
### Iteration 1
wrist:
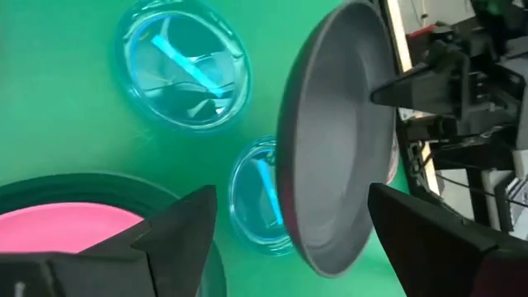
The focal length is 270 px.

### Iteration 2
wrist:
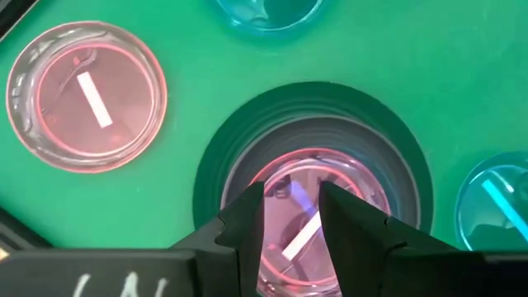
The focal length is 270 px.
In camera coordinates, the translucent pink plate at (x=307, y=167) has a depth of 10.5 inches.
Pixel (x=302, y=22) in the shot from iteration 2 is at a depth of 11.8 inches.
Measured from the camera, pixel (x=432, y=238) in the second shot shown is 2.4 inches away.
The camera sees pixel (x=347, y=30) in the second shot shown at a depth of 12.0 inches.
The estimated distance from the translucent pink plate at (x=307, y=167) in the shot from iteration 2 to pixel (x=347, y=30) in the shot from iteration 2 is 6.6 inches.
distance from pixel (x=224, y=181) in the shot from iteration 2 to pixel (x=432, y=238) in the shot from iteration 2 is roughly 8.3 inches
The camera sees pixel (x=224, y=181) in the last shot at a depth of 10.1 inches.
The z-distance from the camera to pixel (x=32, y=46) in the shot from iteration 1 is 8.3 inches.
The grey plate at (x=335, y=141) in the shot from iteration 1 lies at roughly 9.4 inches from the camera.
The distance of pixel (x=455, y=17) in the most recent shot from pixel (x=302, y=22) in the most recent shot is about 7.4 inches.
